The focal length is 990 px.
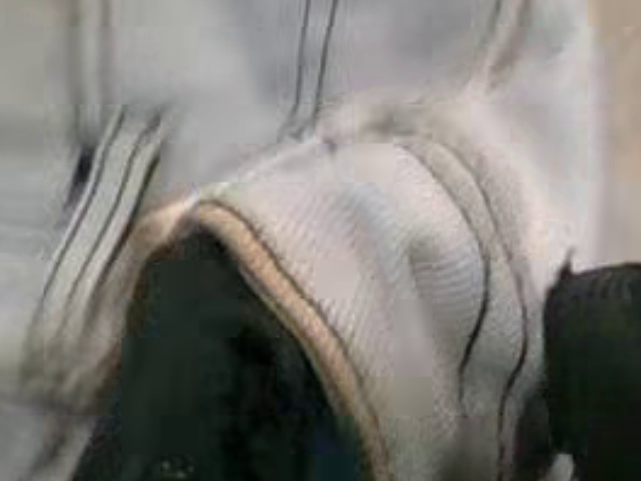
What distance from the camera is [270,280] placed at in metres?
0.07

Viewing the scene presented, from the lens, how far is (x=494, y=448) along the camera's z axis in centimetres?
8.7

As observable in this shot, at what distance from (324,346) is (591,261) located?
0.04 m

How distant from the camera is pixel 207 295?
0.239 ft

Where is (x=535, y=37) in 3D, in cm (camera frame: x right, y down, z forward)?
(2.9, -2.8, 13.4)

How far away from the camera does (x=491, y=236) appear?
0.09 m

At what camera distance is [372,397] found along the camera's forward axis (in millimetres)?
75

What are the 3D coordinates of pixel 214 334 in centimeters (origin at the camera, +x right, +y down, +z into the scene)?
(-0.7, 0.6, 6.9)

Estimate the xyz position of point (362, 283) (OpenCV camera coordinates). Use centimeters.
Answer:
(0.3, 0.3, 7.9)

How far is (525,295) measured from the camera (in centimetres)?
9.0

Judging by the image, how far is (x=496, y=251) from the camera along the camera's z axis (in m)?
0.09

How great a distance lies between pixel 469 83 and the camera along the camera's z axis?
0.434 ft

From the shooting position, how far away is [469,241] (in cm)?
8.9
